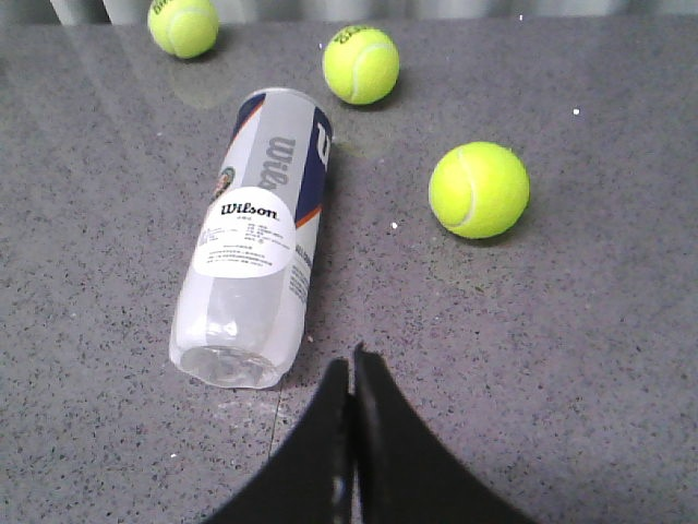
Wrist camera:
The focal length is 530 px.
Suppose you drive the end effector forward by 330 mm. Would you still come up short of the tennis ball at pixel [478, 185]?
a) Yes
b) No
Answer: b) No
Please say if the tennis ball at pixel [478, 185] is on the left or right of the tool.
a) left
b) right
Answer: b) right
